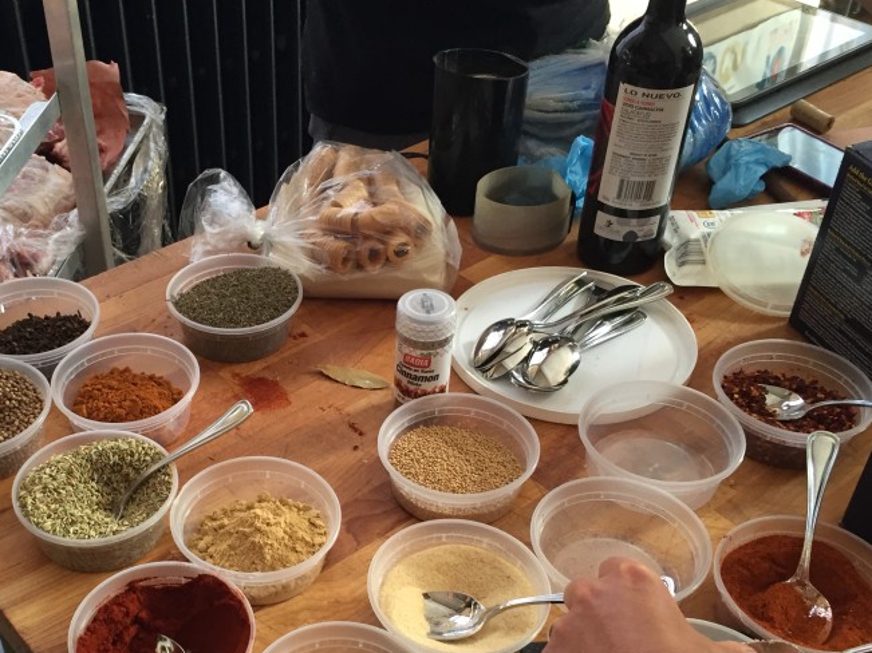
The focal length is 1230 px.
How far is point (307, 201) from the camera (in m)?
1.114
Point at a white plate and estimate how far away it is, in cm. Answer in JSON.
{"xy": [599, 363], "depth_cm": 103.4}
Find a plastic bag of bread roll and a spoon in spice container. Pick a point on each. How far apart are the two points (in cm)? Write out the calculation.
Plastic bag of bread roll: pixel (334, 224), depth: about 107.7 cm
Spoon in spice container: pixel (473, 612), depth: about 82.9 cm
Difference across the image: about 31.6 cm
Depth difference = 107.7 - 82.9 = 24.8 cm
Distance = sqrt(difference across the image^2 + depth difference^2) = sqrt(31.6^2 + 24.8^2) = 40.2 cm
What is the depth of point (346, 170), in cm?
112.5
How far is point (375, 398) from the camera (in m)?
1.016
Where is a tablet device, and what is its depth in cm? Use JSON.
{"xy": [777, 48], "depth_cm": 136.5}
